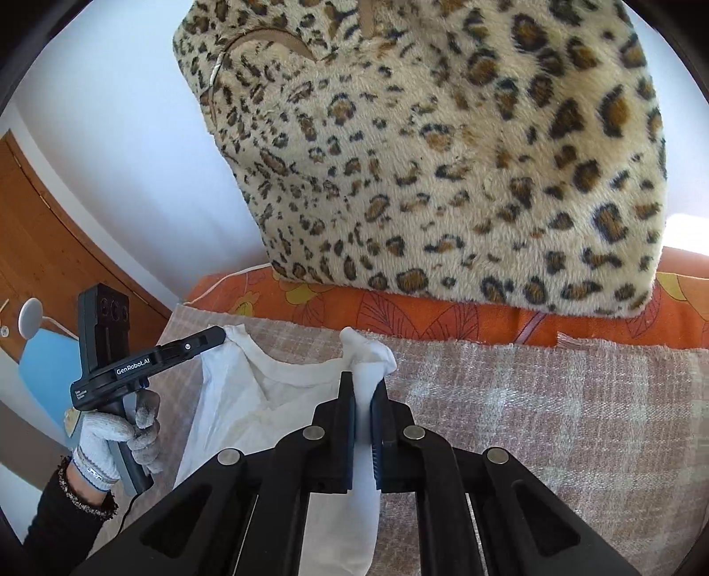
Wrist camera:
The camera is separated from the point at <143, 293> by 129.7 cm.
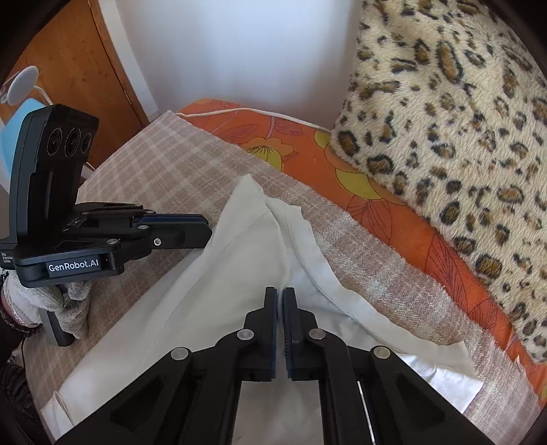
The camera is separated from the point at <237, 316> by 12.0 cm.
